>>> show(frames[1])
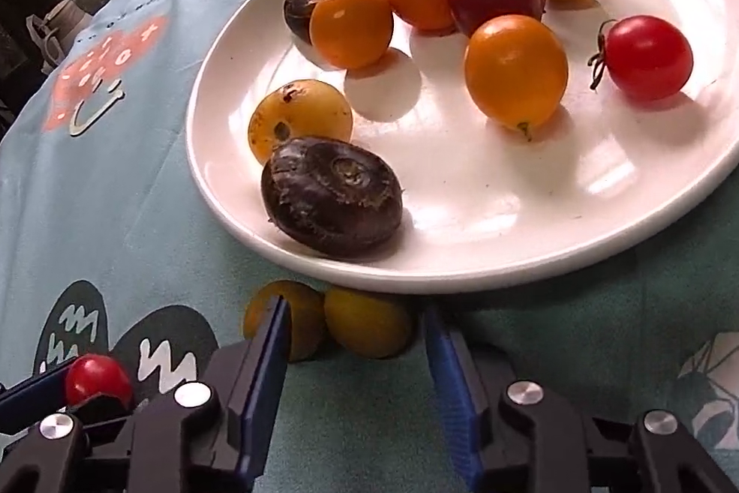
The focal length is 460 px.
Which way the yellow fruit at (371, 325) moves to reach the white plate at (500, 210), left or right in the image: right.
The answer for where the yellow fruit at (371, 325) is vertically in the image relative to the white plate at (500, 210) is down.
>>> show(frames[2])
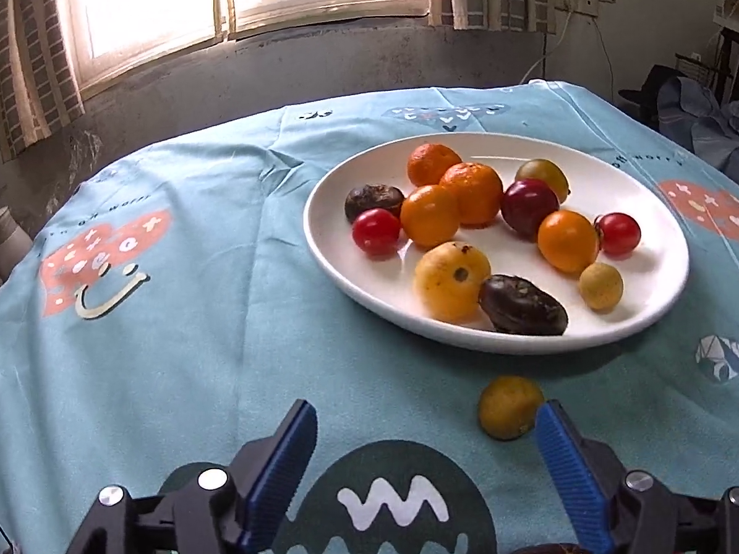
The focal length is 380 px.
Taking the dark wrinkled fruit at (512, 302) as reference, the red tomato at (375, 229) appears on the left side in the photo.
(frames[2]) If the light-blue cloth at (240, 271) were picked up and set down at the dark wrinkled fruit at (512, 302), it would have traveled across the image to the right.
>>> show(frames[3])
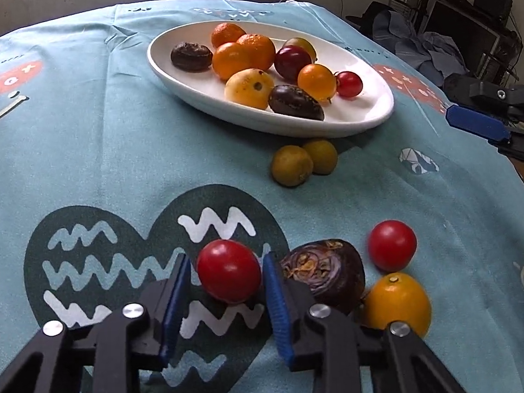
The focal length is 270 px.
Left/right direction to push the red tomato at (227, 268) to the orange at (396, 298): right.
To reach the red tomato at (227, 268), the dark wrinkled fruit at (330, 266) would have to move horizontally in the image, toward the left.
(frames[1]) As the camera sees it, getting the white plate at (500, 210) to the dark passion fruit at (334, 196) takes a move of 5.1 centimeters left, 0.4 centimeters up and 1.0 centimeters back.
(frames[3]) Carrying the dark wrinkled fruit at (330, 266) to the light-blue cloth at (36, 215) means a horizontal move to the left in the frame.
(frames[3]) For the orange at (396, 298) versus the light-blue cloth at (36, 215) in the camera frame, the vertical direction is down.
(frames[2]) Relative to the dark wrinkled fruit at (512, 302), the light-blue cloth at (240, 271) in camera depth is farther.
